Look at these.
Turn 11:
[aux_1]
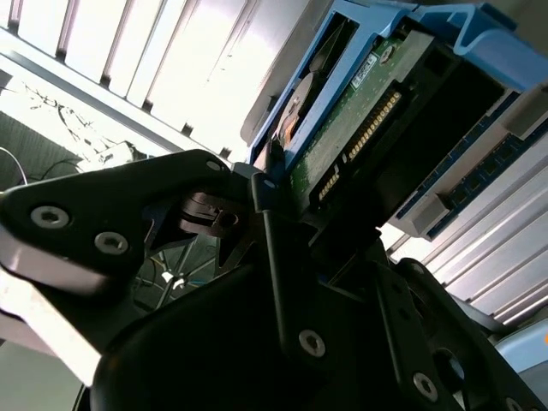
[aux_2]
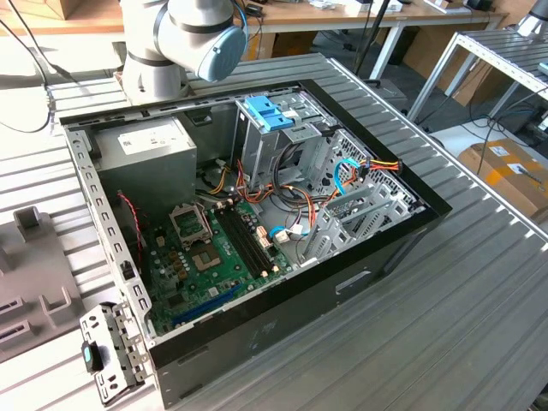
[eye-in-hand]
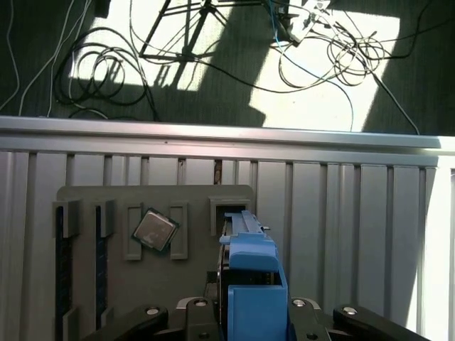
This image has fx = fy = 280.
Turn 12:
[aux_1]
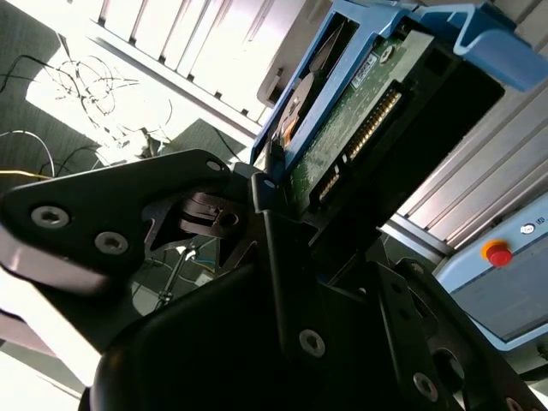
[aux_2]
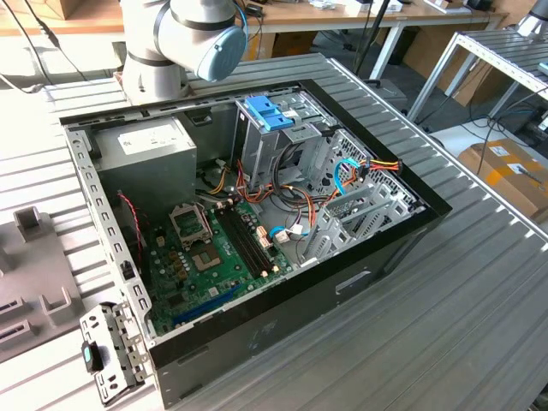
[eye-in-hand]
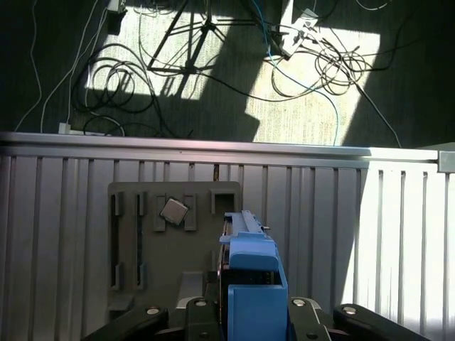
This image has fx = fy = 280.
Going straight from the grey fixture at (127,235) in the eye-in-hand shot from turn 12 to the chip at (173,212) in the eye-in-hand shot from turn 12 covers 8.2 cm.
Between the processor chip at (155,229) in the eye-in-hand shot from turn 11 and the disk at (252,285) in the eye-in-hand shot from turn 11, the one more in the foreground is the disk.
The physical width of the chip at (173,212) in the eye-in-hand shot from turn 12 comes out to 3.6 cm.
